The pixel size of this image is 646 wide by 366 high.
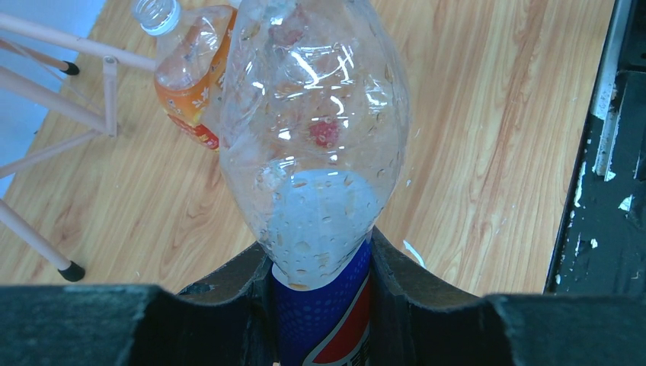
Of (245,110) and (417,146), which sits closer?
(245,110)

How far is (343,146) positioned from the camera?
69 millimetres

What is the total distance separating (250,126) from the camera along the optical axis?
71mm

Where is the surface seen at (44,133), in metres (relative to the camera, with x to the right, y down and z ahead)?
(-0.441, -0.081, 0.505)

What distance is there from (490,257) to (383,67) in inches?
10.91

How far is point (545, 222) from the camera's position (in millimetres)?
292

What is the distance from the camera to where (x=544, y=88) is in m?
0.321

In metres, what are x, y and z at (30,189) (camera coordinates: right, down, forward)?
(-0.441, 0.005, 0.482)

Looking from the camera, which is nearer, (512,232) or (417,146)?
(512,232)

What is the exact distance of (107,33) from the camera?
0.525 metres

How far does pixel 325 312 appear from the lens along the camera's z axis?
86 millimetres

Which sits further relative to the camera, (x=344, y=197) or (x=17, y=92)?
(x=17, y=92)

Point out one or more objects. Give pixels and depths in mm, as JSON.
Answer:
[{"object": "squat orange bottle", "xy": [190, 76], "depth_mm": 254}, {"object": "blue-labelled Pepsi bottle", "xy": [320, 152], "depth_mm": 68}]

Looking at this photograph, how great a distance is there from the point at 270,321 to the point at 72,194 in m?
0.501

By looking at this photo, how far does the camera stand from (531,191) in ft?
0.990

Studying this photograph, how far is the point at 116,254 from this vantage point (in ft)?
1.345

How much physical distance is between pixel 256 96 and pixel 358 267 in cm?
5.0

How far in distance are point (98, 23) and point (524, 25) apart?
62.5 centimetres
